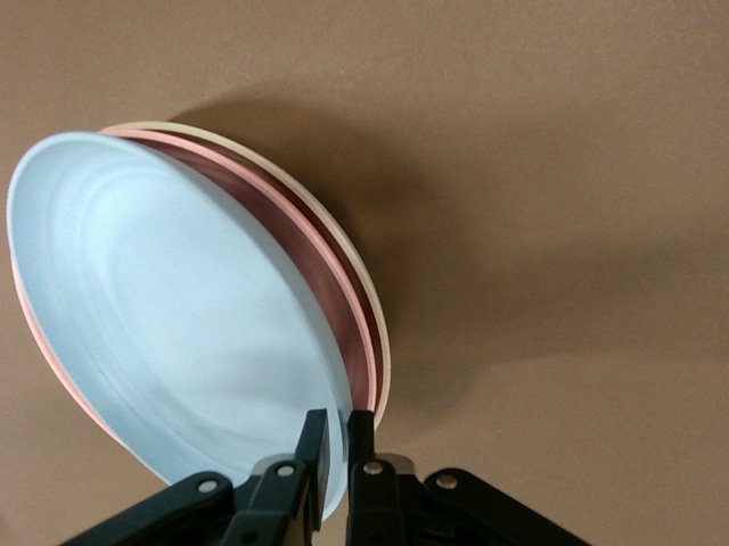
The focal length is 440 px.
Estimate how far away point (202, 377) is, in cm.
21.4
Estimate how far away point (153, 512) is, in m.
0.10
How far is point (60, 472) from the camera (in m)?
0.39
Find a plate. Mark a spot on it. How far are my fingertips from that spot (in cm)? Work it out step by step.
Where the fingertips would meet: at (338, 435), depth ≈ 16.4 cm
Plate: at (178, 317), depth ≈ 20.2 cm
Ahead = object depth - fingertip depth = 20.2 - 16.4 = 3.8 cm
Right of the fingertips ≈ -7.6 cm
Down from the fingertips ≈ -4.0 cm
Distance = sqrt(ahead^2 + right^2 + down^2) = sqrt(3.8^2 + (-7.6)^2 + (-4.0)^2) = 9.4 cm
